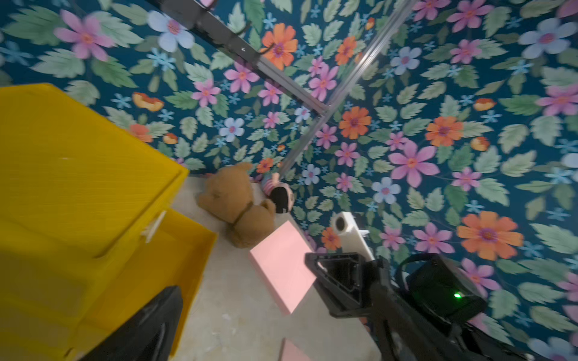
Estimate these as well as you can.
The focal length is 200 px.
(1) where is the brown teddy bear relative to the camera? answer as x, y, z in mm, using x right, y down, z forward.
Solution: (-145, 46, 548)
(2) Estimate where the pink sticky note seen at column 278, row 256 is relative to the camera in 3D, returning x, y, z in mm with axes x right, y down, z forward.
Solution: (-2, 83, 241)
